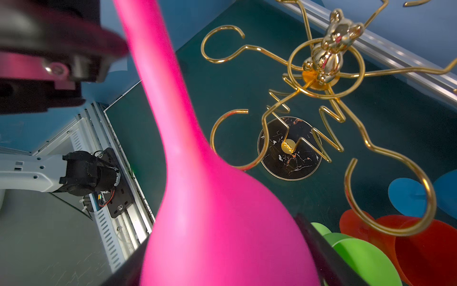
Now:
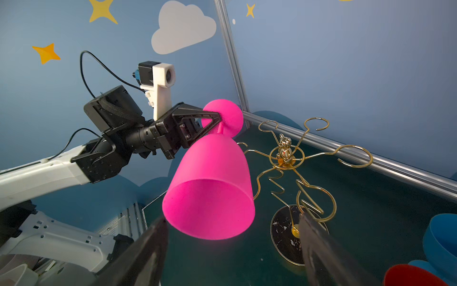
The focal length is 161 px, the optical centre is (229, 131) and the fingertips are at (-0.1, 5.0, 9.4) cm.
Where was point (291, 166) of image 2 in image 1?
[331, 90]
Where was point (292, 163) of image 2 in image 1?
[332, 83]
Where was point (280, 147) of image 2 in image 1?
[323, 47]
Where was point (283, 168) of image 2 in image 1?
[311, 93]
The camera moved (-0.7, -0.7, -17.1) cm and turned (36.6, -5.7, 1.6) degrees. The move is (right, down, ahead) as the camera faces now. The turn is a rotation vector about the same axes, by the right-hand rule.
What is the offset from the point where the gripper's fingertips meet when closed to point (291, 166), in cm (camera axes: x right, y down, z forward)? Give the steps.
In image 1: (331, 90)
Lens distortion: small
Corrected for the turn = (331, 90) rotated by (-36.6, 5.7, -1.6) degrees = (361, 194)
Parallax in x = 361 - 291 = 70 px
Pixels from centre = 361 - 229 = 132 px
Depth = (focal length * move right - pixels from centre * move ahead) / parallax = (161 * (-0.7) - 132 * (-17.1)) / 70 = (-112.7 - (-2257.2)) / 70 = 2144.5 / 70 = 30.6 cm
Right of the camera ~ 11.8 cm
Down from the camera ~ 6.3 cm
From the fingertips = (right, down, depth) - fingertips = (11.8, 6.3, 30.6) - (-0.1, 5.0, 9.4) = (11.9, 1.3, 21.2) cm
If I closed now, would that point be between the fingertips? no
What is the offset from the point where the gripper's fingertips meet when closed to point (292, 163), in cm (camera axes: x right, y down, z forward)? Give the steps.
In image 1: (332, 83)
Lens distortion: small
Corrected for the turn = (332, 83) rotated by (-36.6, 5.7, -1.6) degrees = (358, 187)
Parallax in x = 358 - 292 = 66 px
Pixels from centre = 358 - 229 = 129 px
Depth = (focal length * move right - pixels from centre * move ahead) / parallax = (161 * (-0.7) - 129 * (-17.1)) / 66 = (-112.7 - (-2205.9)) / 66 = 2093.2 / 66 = 31.7 cm
Right of the camera ~ 12.4 cm
Down from the camera ~ 6.0 cm
From the fingertips = (right, down, depth) - fingertips = (12.4, 6.0, 31.7) - (-0.1, 5.0, 9.4) = (12.5, 1.0, 22.3) cm
If I closed now, would that point be between the fingertips? no
